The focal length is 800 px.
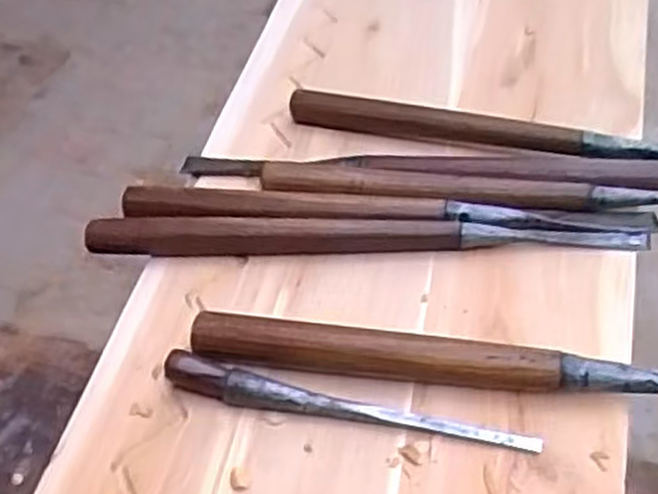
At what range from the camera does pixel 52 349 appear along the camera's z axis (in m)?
0.43

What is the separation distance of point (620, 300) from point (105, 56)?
1532 mm

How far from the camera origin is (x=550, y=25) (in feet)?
1.69

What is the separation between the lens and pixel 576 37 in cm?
49.9

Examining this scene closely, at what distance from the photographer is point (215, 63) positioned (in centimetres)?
173.4

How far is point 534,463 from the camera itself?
287 millimetres

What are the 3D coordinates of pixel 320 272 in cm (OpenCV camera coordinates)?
(-0.4, 1.2, 36.8)

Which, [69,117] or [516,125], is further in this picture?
[69,117]

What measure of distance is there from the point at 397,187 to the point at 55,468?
0.619 feet

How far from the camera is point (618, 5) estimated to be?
51.9cm

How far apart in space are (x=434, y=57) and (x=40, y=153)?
1.13 m

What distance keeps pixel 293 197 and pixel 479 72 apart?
18.8 cm

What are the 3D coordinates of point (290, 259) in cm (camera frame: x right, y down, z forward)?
(-1.8, 0.6, 37.3)

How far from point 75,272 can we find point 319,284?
949 mm

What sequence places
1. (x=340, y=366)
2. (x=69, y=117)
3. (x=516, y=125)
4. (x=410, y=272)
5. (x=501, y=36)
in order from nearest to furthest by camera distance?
(x=340, y=366) → (x=410, y=272) → (x=516, y=125) → (x=501, y=36) → (x=69, y=117)

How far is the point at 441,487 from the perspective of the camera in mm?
285

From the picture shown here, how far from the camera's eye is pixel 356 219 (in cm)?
36.9

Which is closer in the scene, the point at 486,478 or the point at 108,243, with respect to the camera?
the point at 486,478

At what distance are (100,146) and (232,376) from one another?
4.414 feet

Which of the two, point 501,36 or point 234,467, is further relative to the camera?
point 501,36

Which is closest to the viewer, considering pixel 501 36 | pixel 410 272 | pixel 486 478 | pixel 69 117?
pixel 486 478

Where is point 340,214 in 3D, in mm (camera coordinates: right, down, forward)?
(6, -15, 372)

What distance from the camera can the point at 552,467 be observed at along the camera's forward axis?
28.5 cm
